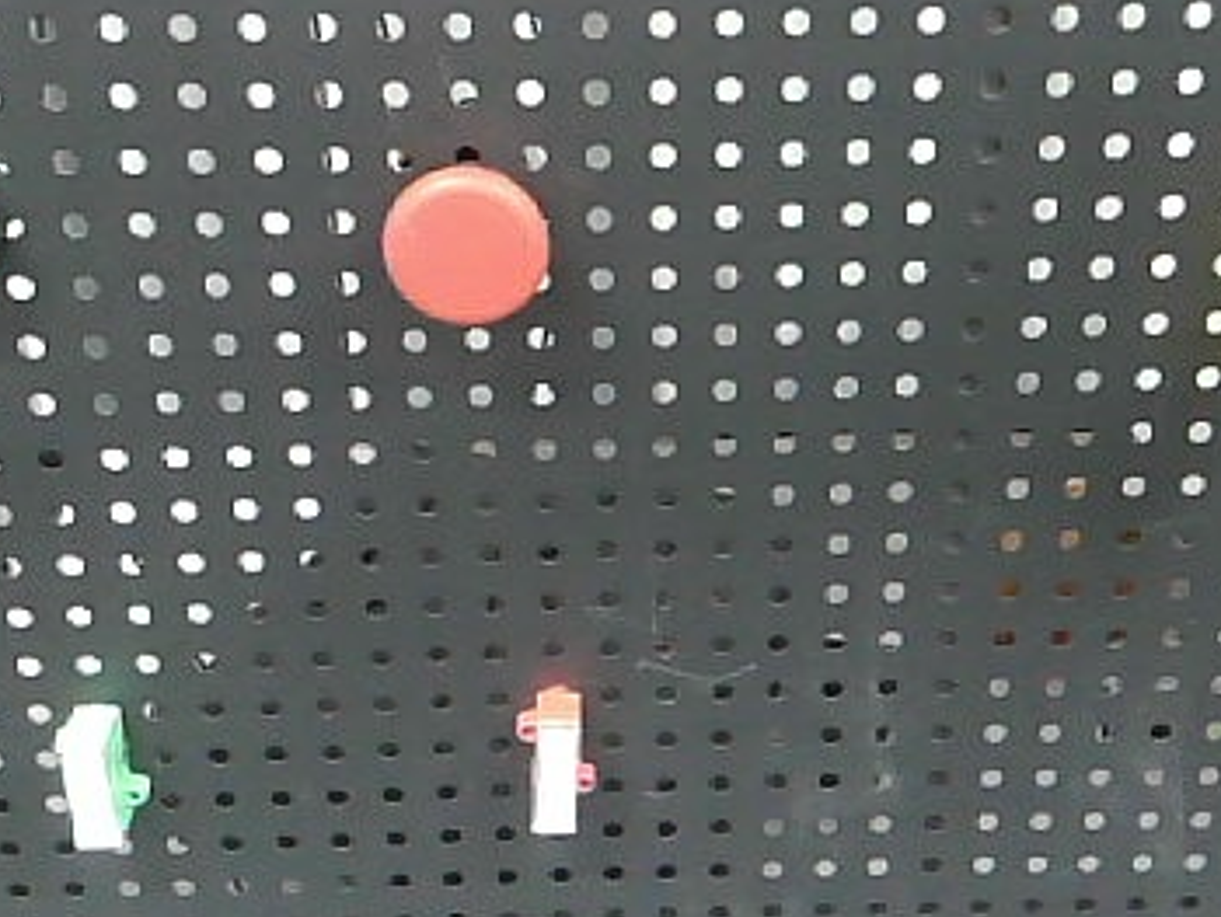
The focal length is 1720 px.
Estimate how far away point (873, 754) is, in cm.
49.6
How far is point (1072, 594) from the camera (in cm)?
47.4
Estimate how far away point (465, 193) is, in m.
0.394
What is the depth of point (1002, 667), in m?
0.483
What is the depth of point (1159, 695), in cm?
49.0
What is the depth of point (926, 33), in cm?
40.5
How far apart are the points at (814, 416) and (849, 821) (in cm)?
13.0
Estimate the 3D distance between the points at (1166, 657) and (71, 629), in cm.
30.3
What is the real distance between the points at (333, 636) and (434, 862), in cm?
8.3
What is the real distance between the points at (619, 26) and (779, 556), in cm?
14.9
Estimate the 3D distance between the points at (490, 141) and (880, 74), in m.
0.095
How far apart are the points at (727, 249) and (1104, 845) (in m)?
0.219
